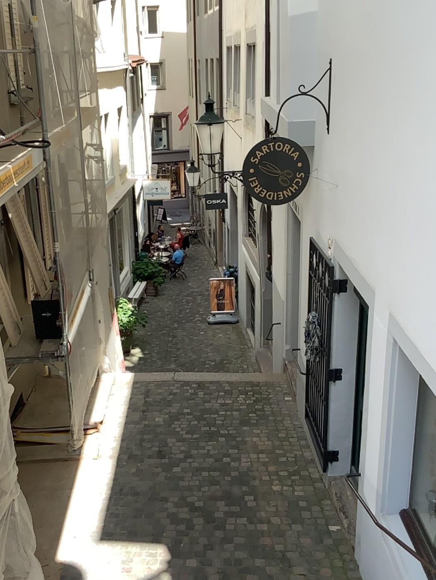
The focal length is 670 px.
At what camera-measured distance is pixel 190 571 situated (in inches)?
193

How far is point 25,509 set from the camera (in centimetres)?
455

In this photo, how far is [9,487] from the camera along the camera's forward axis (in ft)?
14.2

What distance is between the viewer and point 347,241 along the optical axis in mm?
5017

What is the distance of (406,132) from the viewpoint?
3510mm

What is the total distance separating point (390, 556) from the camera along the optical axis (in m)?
4.24

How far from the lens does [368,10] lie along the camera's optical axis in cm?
418

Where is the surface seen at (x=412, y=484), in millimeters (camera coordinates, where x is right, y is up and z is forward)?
(1243, -1245, 4263)

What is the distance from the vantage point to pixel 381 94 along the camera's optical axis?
3.94 m

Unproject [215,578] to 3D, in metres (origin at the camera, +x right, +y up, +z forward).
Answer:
(-0.02, -2.10, 4.82)

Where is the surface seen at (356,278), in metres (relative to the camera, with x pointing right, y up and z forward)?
(1.01, 0.08, 4.88)

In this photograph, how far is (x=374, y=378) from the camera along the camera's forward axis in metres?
4.58
